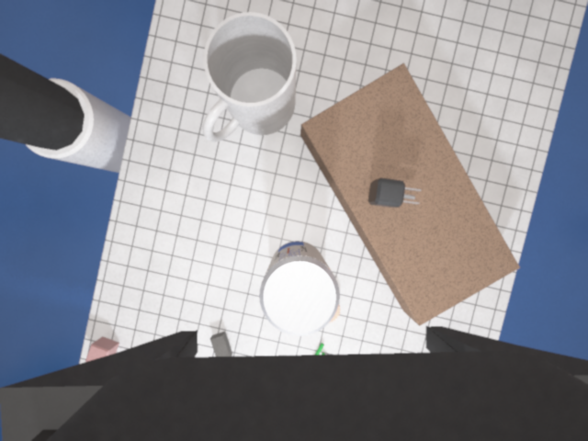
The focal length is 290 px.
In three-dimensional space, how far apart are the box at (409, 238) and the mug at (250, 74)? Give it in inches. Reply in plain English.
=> Taking depth into account, the box at (409, 238) and the mug at (250, 74) are 10.3 inches apart.
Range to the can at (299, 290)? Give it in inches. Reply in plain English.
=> The camera is separated from the can at (299, 290) by 9.0 inches.
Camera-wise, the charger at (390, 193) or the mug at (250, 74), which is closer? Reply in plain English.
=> When the charger at (390, 193) and the mug at (250, 74) are compared by distance to the camera, the closer is the charger.
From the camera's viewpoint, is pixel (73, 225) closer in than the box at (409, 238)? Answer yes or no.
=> no
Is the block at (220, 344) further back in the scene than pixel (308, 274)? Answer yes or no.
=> yes
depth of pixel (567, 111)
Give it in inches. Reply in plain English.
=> Looking through the camera, pixel (567, 111) is about 46.0 inches away.
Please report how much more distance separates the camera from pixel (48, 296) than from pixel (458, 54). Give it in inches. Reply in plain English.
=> From the camera, pixel (48, 296) is more distant than pixel (458, 54) by 33.4 inches.
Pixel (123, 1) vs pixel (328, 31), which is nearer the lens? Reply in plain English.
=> Of pixel (123, 1) and pixel (328, 31), the camera is closer to pixel (328, 31).
